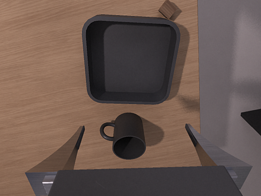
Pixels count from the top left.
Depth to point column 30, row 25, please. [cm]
It's about 33.7 centimeters away.
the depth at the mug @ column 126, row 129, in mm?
The camera is 394 millimeters from the mug @ column 126, row 129.
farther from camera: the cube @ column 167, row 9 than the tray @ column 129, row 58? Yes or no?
no
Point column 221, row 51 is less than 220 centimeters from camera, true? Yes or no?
yes
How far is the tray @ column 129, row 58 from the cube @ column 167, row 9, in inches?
Around 4.8 inches.
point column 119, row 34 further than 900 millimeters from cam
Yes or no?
no
